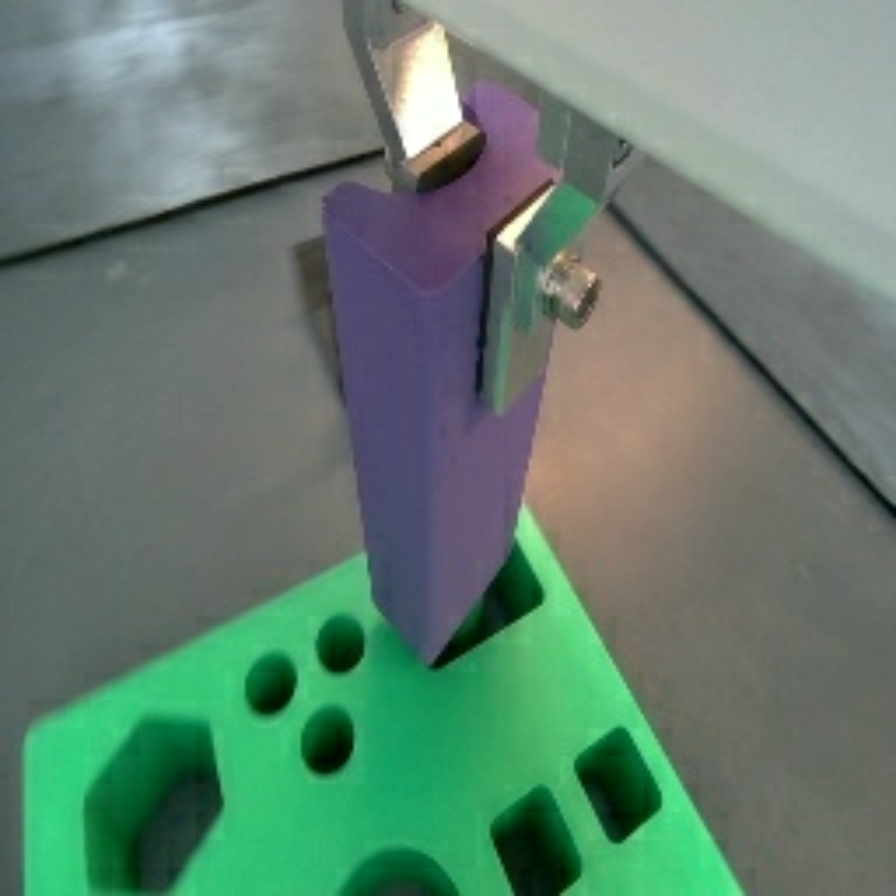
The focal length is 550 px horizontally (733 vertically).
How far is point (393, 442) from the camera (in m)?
0.15
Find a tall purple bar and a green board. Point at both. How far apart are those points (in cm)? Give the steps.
Tall purple bar: pixel (439, 477), depth ≈ 15.2 cm
Green board: pixel (302, 747), depth ≈ 22.0 cm
Gap across the image ≈ 10.0 cm
Depth gap = 22.0 − 15.2 = 6.8 cm
Distance = √(gap across the image² + depth gap²) = √(10.0² + 6.8²) = 12.1 cm
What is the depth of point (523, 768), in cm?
21.6
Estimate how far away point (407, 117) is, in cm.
11.9
